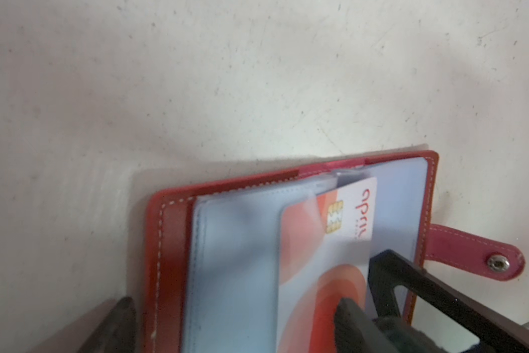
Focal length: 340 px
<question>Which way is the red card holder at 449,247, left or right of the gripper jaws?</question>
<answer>Right for the red card holder at 449,247.</answer>
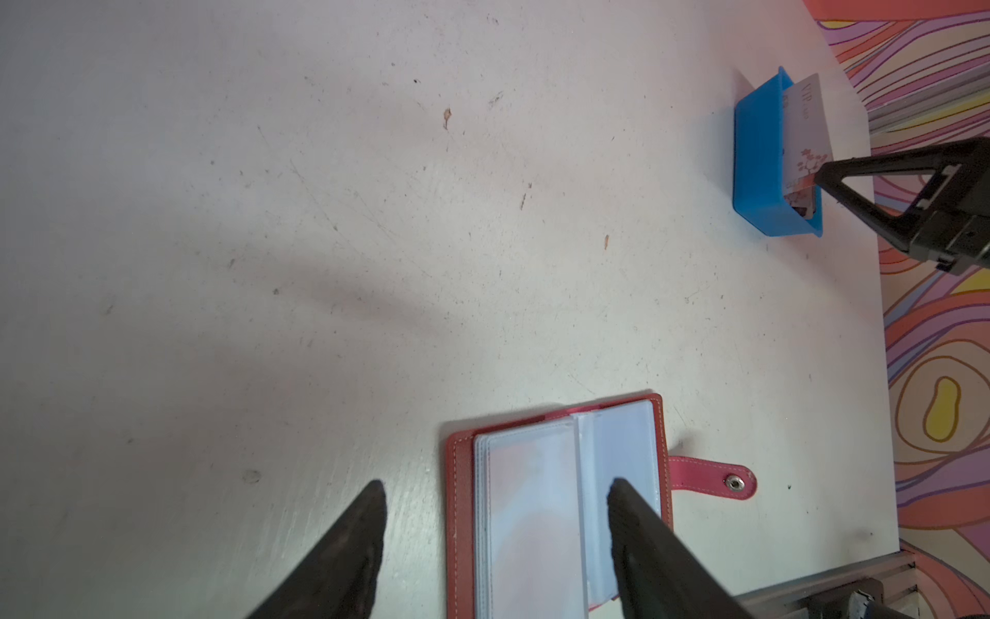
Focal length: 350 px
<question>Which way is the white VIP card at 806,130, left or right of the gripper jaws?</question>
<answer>Right for the white VIP card at 806,130.</answer>
